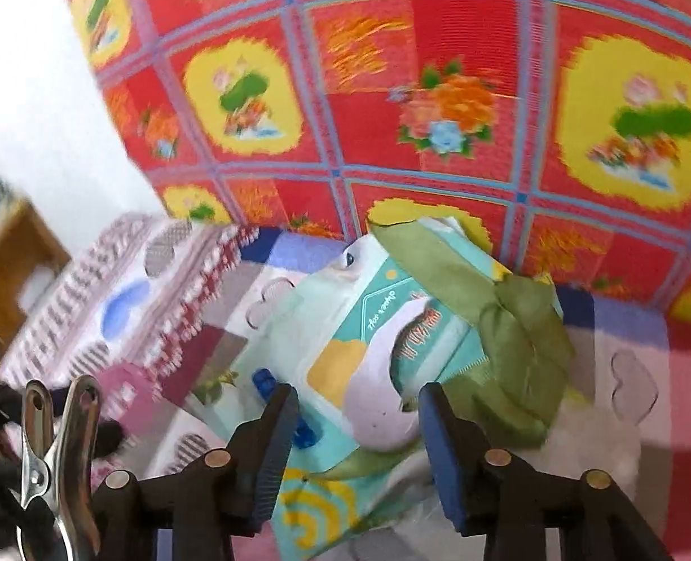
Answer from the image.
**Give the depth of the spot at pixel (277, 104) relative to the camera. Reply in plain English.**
24.3 cm or so.

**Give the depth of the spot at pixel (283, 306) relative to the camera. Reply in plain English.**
20.7 cm or so.

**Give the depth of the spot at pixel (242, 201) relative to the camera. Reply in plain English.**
36.3 cm or so.

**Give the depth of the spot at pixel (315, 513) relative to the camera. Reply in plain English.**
12.4 cm or so.

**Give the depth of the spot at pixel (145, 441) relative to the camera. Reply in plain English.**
23.0 cm or so.

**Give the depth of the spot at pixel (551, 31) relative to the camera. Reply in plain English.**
12.6 cm or so.

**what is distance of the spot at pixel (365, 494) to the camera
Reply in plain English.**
About 11.9 cm from the camera.

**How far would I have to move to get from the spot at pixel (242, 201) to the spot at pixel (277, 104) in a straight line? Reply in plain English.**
My estimate is 14.3 cm.

